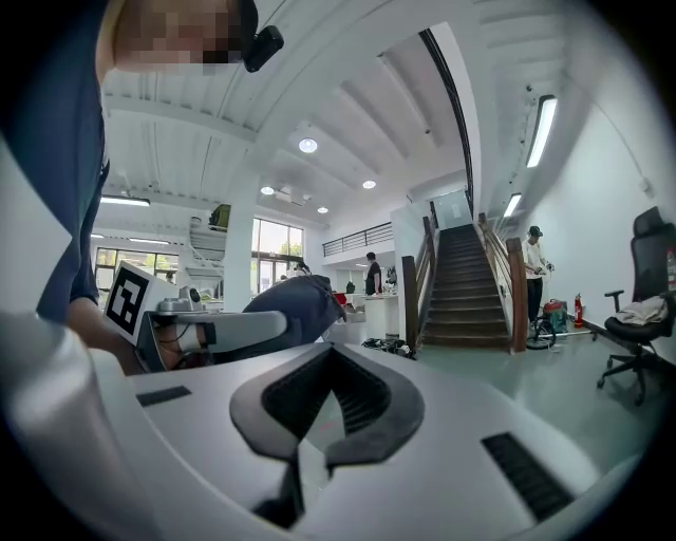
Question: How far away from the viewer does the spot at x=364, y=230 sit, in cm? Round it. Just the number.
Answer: 743

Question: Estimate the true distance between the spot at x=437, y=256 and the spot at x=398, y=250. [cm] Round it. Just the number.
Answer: 229

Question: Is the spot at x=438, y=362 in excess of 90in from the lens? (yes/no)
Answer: No.

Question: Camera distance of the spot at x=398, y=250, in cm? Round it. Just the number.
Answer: 230

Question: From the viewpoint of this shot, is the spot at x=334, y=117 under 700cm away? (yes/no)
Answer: Yes.

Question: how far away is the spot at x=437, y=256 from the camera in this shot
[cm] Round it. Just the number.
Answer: 381

